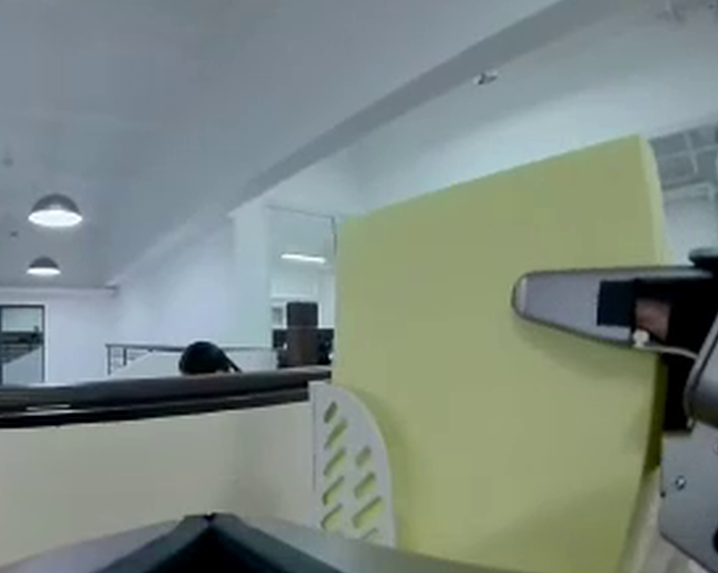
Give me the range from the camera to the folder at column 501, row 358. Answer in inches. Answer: 9.5 inches
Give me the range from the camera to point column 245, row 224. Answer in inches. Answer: 132.7 inches
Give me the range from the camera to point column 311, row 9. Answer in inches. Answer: 80.5 inches
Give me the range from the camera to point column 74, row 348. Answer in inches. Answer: 181.4 inches
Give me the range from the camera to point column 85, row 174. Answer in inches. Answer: 153.7 inches
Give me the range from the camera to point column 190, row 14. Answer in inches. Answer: 96.1 inches
